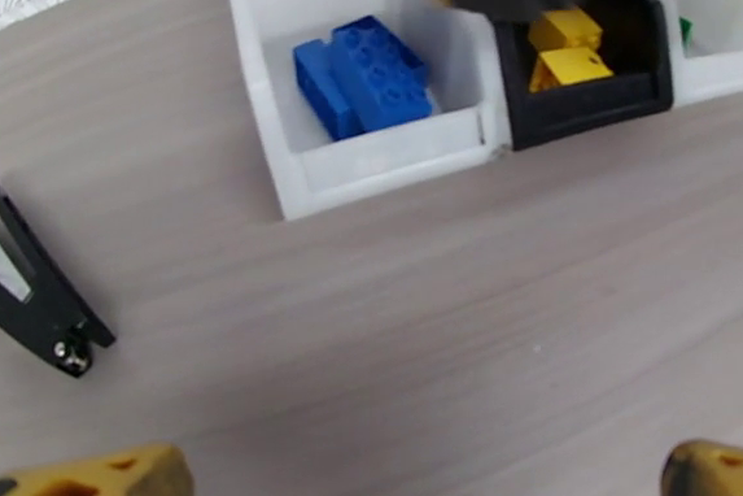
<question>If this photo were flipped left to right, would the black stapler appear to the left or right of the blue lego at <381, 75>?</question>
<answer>right</answer>
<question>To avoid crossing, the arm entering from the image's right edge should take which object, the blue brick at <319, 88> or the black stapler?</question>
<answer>the blue brick</answer>
